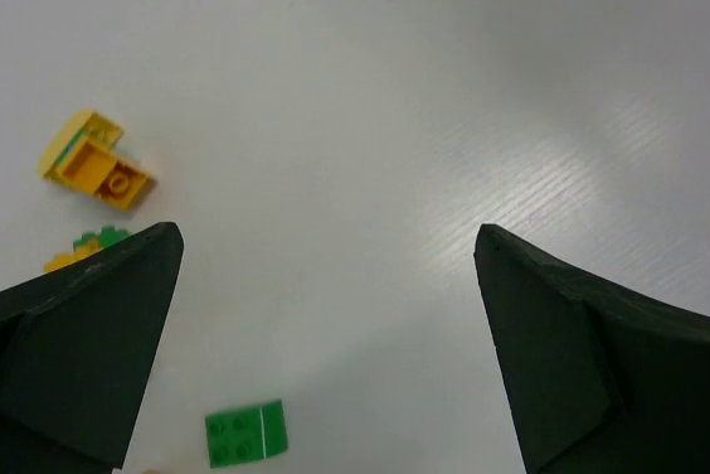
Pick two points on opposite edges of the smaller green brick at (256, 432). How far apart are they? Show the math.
Actual span ≈ 4.9 cm
Opposite edges: (208, 442), (285, 427)
Span in pixels = √((285 − 208)² + (442 − 427)²) = 78 px
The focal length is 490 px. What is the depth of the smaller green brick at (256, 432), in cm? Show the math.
Distance = focal length × actual span / span in pixels = 490 × 4.9 / 78 = 30.8 cm
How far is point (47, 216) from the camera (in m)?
0.39
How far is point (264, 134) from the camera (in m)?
0.38
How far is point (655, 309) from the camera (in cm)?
8.0
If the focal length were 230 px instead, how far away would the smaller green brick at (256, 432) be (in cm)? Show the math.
Distance = focal length × actual span / span in pixels = 230 × 4.9 / 78 = 14.4 cm
